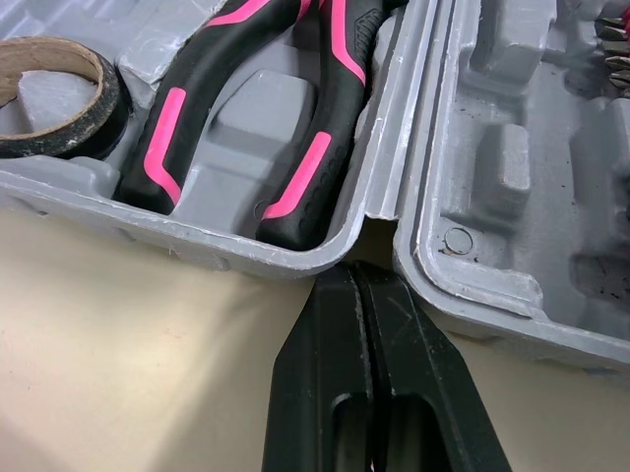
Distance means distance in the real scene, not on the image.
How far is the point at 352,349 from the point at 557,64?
13.4 centimetres

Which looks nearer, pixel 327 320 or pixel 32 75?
pixel 327 320

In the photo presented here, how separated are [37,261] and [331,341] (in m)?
0.084

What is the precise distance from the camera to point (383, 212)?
84 millimetres

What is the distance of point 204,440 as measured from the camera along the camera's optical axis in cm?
8.7

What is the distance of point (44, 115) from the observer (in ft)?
0.319

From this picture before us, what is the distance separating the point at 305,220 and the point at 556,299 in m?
0.067

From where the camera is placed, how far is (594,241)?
0.103 meters

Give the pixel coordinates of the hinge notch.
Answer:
[379, 221]

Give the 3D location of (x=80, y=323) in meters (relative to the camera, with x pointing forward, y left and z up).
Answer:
(0.095, 0.059, -0.021)

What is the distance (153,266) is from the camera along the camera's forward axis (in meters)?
0.101

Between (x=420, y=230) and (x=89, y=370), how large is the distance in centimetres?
8.4

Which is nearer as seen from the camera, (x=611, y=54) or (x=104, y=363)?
(x=104, y=363)

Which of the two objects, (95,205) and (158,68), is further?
(158,68)

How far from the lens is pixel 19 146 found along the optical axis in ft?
0.282

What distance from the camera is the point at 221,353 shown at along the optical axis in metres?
0.095

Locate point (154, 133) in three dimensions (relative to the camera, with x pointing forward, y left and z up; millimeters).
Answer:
(90, 38, 24)

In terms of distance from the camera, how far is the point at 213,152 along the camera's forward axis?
0.108 m
